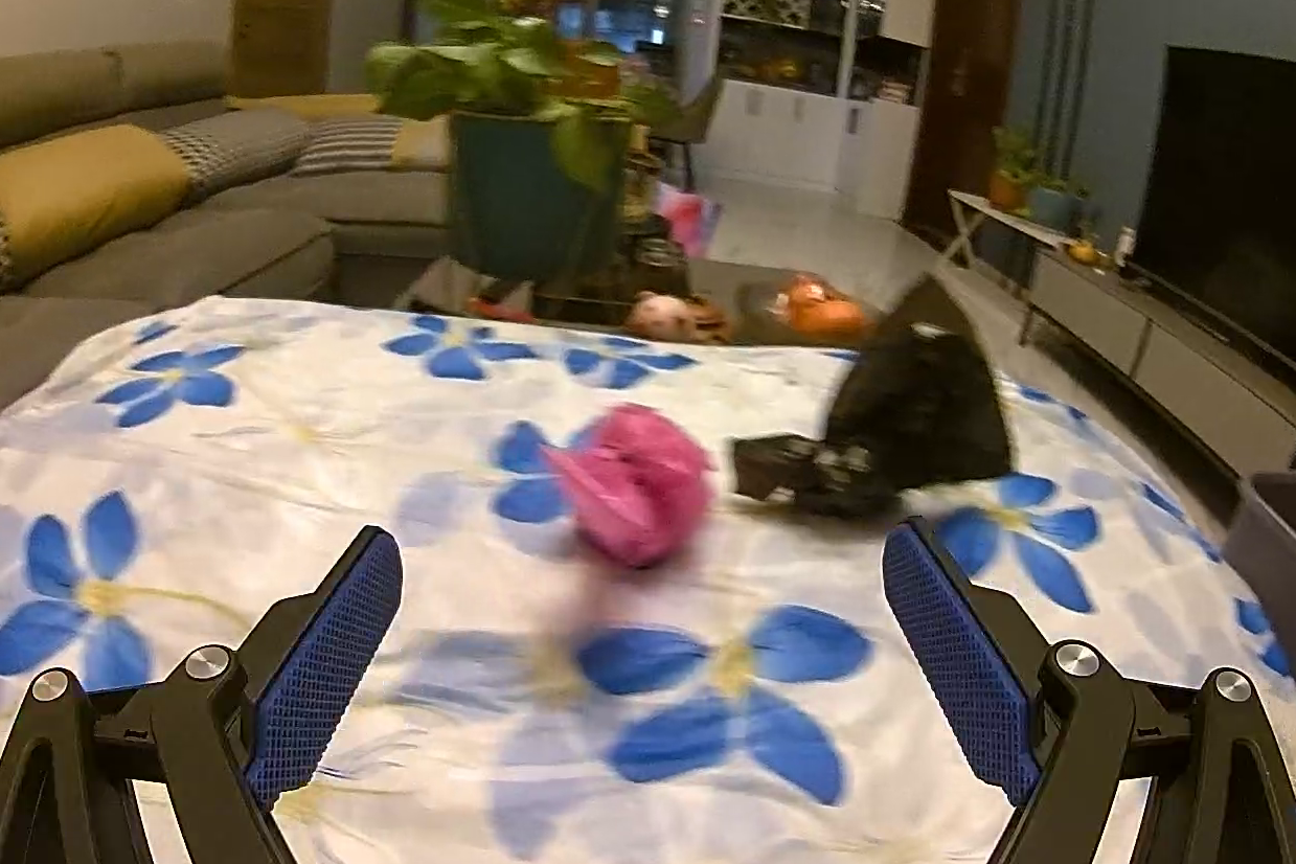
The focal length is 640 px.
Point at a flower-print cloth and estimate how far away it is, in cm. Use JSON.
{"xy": [682, 805], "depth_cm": 15.4}
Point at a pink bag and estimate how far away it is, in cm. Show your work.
Pixel: (636, 484)
Opposite edges: (601, 420), (676, 550)
Apparent size = sqrt((676 - 601)**2 + (550 - 420)**2) = 150 px
Physical size ~ 5.9 cm
Depth = focal length * physical size / apparent size = 640 * 5.9 / 150 = 25.2 cm
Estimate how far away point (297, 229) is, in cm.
129.4
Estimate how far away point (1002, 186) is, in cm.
237.8
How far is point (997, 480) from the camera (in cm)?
25.3
